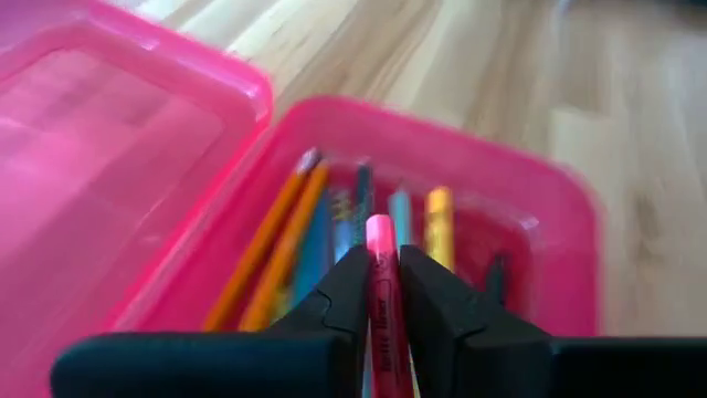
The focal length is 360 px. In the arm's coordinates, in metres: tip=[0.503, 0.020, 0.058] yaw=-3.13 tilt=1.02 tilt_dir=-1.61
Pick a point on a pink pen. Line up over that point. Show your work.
Pink pen: at (381, 290)
Where the gripper would land: (389, 263)
Gap right in the picture ≈ -0.004 m
Gap up in the picture ≈ -0.016 m
Picture right, in the arm's axes = (cos(yaw), sin(yaw)) = (cos(-3.13), sin(-3.13)) = (-1.000, -0.012)
Picture up, in the arm's axes = (-sin(yaw), cos(yaw)) = (0.012, -1.000)
Move = gap right × picture right + gap up × picture up = -0.004 × (-1.000, -0.012) + (-0.016) × (0.012, -1.000) = (0.004, 0.016) m
Goal = tip + move = (0.503, 0.020) + (0.004, 0.016) = (0.507, 0.036) m
Distance to move = √(0.004² + 0.016²) = 0.016 m
Lined up before moving (within 0.02 m)? 0.016 < 0.02, so yes
